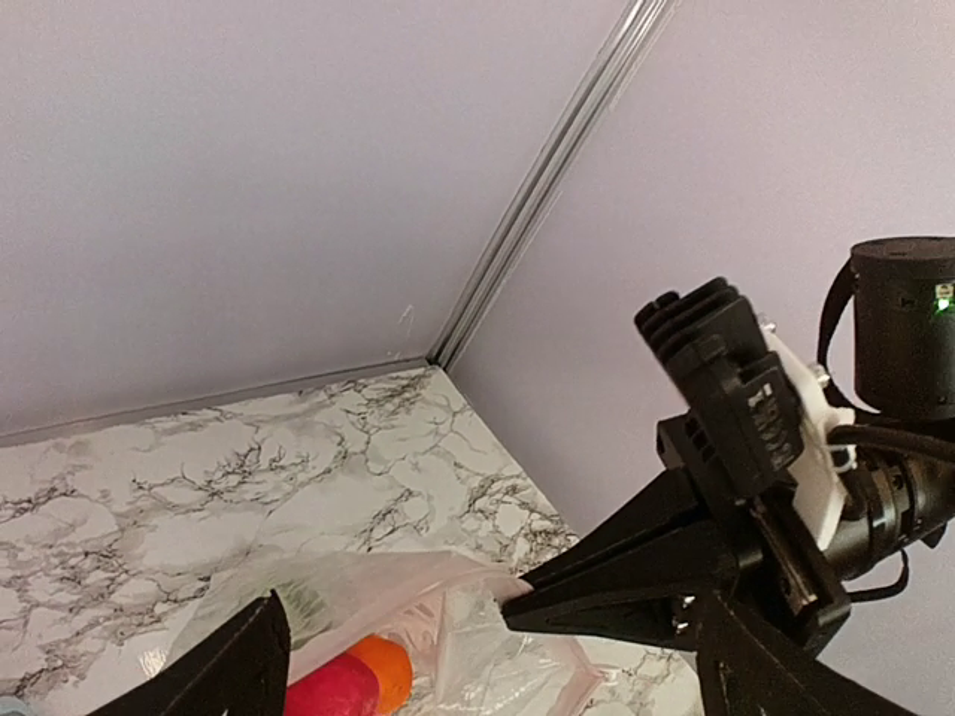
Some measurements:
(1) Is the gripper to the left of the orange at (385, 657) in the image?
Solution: no
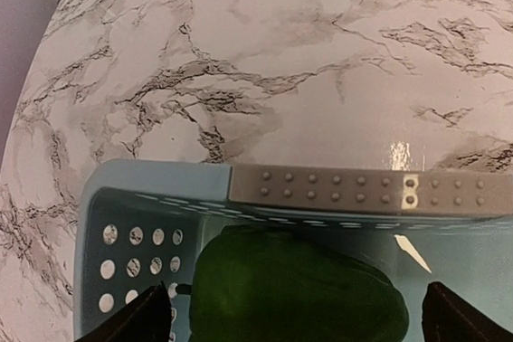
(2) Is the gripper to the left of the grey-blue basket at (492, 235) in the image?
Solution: yes
